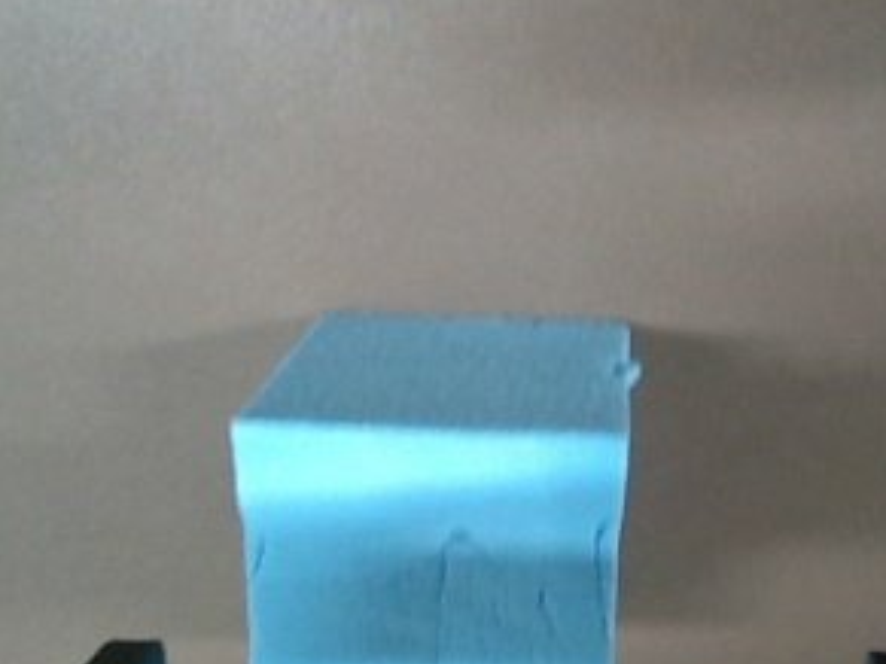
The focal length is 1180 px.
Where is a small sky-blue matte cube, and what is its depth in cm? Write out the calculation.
Position in the image: (430, 561)
Edge pixels: (243, 548), (621, 562)
Apparent size = √((621 - 243)² + (562 - 548)²) = 378 px
Real size ≈ 5.4 cm
Depth = focal length · real size / apparent size = 1180 · 5.4 / 378 = 16.9 cm
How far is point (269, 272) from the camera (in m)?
0.22
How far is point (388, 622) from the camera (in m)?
0.17
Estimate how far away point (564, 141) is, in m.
0.21
